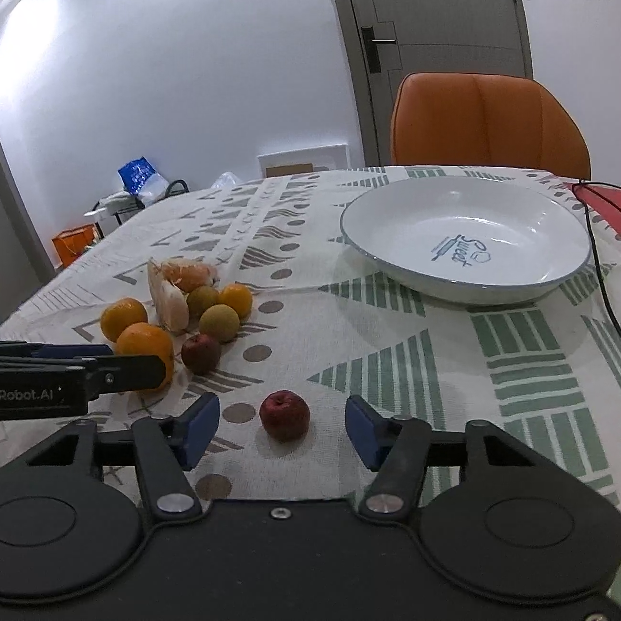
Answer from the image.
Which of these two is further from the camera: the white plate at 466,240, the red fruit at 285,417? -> The white plate
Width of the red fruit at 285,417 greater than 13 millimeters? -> Yes
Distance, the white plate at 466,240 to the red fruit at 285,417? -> 22.7 centimeters
